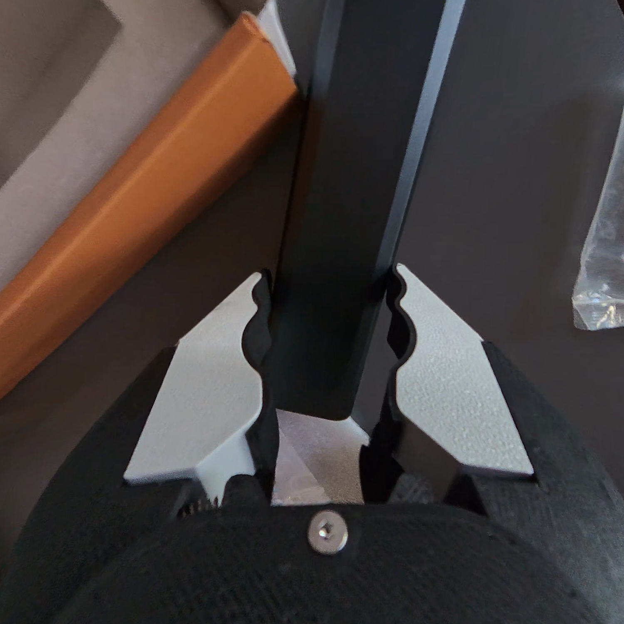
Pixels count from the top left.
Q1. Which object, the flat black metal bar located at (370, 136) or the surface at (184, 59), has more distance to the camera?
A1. flat black metal bar located at (370, 136)

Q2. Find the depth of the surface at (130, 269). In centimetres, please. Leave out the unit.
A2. 15.9

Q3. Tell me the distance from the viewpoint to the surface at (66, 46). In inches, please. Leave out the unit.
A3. 5.0

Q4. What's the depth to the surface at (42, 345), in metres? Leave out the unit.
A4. 0.163

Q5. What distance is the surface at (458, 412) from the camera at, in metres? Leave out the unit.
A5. 0.072

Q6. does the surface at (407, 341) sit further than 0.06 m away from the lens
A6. Yes

